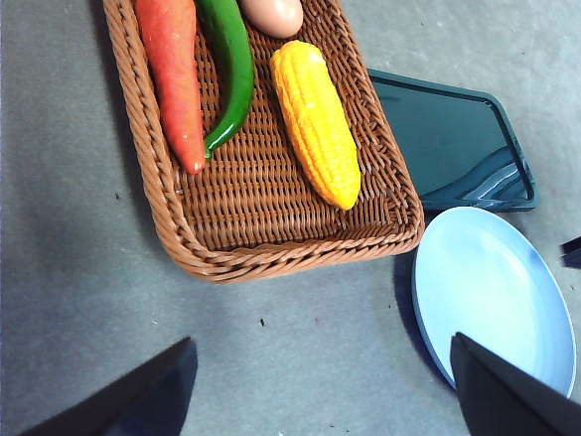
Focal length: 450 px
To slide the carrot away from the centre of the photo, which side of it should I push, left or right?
Right
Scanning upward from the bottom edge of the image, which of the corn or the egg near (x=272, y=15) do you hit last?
The egg
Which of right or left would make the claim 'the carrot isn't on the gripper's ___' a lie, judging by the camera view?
Left
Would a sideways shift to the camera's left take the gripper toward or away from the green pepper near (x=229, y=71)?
Toward
